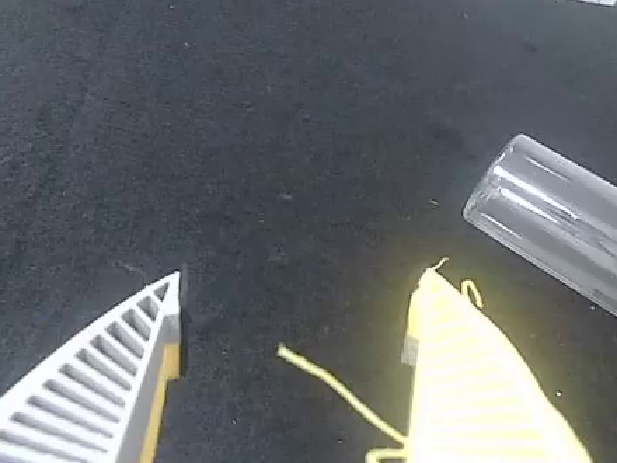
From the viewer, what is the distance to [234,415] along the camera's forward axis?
20.9 centimetres

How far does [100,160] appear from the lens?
0.877 ft

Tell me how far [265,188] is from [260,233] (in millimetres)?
26

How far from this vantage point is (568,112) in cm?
34.9

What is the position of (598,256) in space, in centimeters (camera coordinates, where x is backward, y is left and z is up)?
(-25.3, -10.9, -0.9)

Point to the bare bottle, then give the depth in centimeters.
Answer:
[591,232], 25.5 centimeters

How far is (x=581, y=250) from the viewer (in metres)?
0.255

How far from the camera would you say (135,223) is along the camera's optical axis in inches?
9.81

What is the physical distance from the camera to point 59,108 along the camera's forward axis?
283mm

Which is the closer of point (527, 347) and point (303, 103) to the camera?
point (527, 347)

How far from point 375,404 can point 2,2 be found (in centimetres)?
28.0

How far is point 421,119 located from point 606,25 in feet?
0.576

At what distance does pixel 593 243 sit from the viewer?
254 mm

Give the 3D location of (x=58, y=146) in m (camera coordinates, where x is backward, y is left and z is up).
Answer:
(-0.268, 0.108, 0.037)

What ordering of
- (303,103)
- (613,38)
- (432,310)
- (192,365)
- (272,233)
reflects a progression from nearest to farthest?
(432,310) < (192,365) < (272,233) < (303,103) < (613,38)

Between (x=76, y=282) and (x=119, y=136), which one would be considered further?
(x=119, y=136)

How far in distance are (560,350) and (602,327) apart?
0.023 metres

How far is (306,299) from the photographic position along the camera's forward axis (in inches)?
9.56
